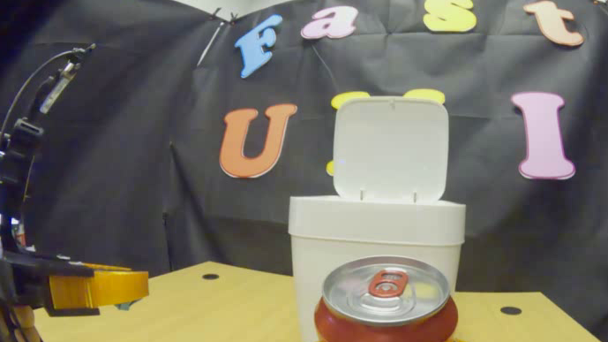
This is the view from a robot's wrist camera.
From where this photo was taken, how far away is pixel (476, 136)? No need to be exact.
Roughly 26 inches.
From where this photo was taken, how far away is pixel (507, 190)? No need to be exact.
Roughly 23 inches.
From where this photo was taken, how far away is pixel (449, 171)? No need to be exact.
Roughly 27 inches.
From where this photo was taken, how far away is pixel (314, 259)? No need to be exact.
Roughly 11 inches.
